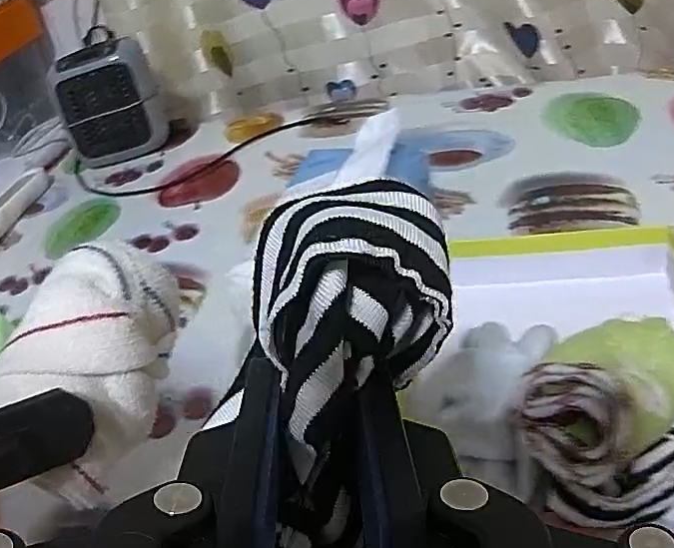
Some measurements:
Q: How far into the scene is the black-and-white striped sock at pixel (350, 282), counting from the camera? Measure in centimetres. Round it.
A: 10
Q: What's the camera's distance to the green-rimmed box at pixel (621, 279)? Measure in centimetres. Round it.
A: 33
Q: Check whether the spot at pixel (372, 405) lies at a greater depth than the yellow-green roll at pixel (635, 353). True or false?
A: False
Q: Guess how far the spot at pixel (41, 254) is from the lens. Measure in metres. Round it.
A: 0.53
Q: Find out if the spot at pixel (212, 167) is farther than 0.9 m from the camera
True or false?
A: False
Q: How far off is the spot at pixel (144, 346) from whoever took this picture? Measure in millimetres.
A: 161
